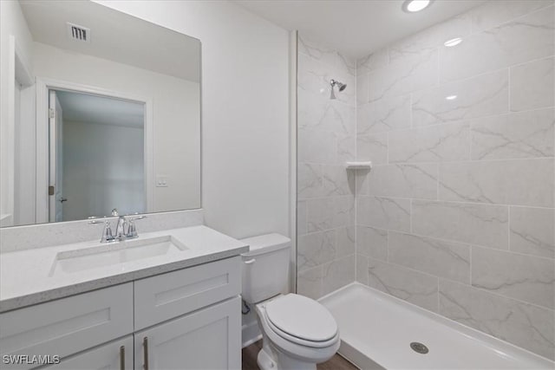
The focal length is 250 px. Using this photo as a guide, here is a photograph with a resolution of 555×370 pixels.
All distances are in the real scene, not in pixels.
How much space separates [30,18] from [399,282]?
278 centimetres

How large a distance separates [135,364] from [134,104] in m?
1.17

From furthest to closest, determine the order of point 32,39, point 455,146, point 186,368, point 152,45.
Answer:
point 455,146, point 152,45, point 32,39, point 186,368

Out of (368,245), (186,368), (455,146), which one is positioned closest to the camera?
(186,368)

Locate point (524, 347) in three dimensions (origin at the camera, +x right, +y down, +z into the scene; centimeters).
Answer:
(147, 97, 146)

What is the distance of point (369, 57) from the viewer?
2.24 metres

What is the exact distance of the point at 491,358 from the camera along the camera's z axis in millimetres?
1494

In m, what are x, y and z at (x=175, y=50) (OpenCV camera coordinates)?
(-0.59, -0.78, 1.41)

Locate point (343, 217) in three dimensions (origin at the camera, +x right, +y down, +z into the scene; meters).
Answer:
(0.61, 0.29, 2.24)

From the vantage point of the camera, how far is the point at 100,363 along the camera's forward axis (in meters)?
0.75

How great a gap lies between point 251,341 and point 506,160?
2022 millimetres

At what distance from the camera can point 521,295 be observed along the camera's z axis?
1.47 m

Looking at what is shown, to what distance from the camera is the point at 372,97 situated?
7.26 ft

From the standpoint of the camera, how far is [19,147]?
3.43ft

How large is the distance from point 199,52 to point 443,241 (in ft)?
6.84

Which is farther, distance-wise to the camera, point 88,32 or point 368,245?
point 368,245

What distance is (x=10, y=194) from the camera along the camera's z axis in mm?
1030

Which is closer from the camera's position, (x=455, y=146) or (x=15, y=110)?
(x=15, y=110)

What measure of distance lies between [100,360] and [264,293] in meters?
0.88

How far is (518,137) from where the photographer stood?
4.80ft

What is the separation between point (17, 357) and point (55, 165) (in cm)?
79

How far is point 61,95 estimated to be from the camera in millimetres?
1120
